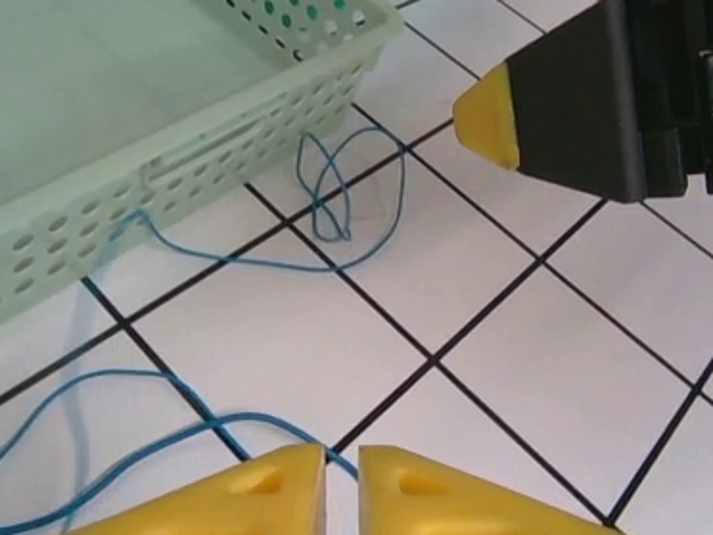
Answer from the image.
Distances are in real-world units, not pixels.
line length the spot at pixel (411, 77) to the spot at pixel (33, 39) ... 230 millimetres.
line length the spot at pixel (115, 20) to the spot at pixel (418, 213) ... 214 millimetres.
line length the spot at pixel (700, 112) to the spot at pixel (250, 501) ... 181 millimetres.
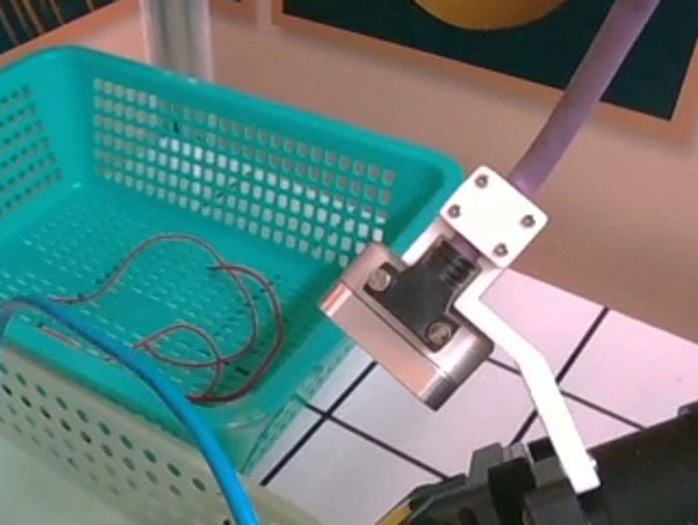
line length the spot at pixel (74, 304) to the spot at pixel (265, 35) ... 291 millimetres.
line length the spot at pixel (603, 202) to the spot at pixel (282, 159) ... 230 millimetres.
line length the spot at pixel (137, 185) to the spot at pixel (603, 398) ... 372 millimetres.
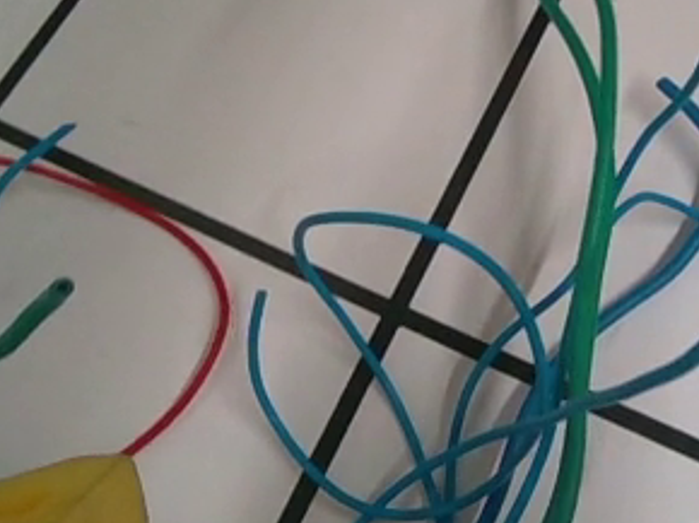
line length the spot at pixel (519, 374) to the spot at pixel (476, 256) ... 24 millimetres.
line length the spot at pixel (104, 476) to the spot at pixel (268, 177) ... 115 millimetres.
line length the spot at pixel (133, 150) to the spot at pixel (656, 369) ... 115 millimetres.
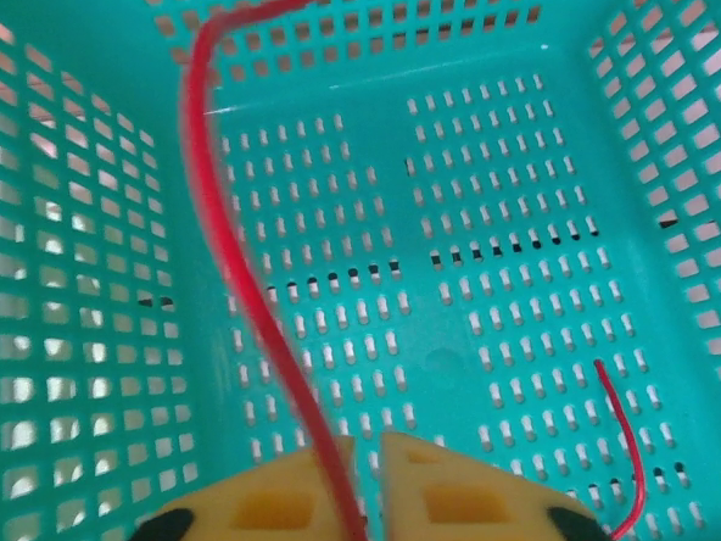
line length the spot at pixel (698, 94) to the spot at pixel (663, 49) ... 25 millimetres.
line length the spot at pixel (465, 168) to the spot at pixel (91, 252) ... 154 millimetres.
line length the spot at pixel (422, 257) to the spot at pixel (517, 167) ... 61 millimetres.
